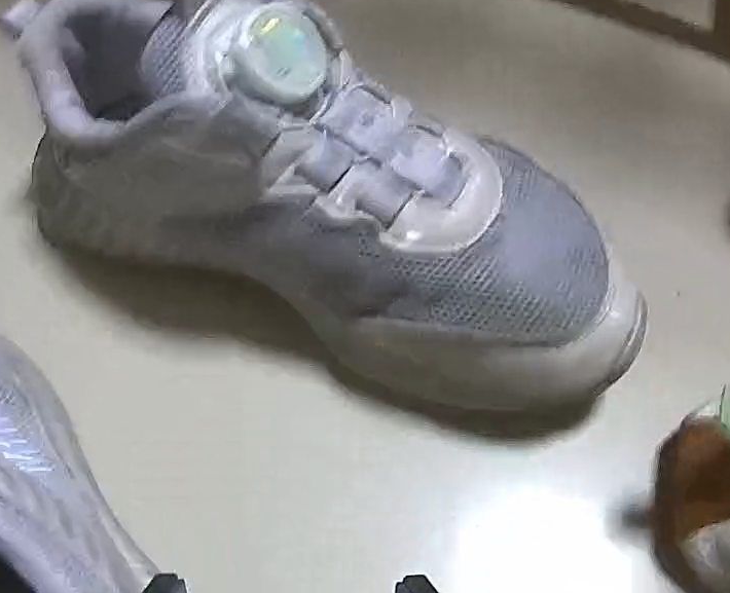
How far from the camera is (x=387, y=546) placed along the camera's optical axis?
0.21 meters

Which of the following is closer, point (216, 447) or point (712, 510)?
point (712, 510)

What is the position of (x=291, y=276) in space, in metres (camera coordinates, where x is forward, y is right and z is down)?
(0.213, -0.020, -0.006)

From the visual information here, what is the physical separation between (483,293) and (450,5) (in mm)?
190

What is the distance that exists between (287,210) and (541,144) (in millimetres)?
129

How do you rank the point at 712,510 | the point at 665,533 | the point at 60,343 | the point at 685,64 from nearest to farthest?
the point at 712,510 → the point at 665,533 → the point at 60,343 → the point at 685,64

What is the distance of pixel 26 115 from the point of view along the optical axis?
12.00 inches

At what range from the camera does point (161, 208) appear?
0.684ft

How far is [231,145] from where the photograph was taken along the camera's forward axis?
0.18m

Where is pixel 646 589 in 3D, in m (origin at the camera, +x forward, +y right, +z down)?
(0.197, 0.082, 0.081)

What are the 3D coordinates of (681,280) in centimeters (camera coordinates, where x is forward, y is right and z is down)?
(25.2, 11.0, -0.8)

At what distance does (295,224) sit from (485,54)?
0.16 metres

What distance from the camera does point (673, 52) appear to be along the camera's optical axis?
315 mm

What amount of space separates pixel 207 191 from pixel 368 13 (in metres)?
0.17

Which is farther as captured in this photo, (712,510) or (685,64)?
(685,64)

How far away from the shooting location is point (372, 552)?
0.675ft

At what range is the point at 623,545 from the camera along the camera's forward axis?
0.671 feet

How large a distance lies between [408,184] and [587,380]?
7.1cm

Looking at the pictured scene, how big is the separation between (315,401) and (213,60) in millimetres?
106

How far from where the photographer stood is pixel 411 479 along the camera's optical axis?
217 mm

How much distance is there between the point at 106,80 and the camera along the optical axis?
0.22 meters

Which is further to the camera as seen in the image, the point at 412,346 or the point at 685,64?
the point at 685,64

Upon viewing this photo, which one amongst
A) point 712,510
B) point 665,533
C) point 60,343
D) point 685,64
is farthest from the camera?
point 685,64
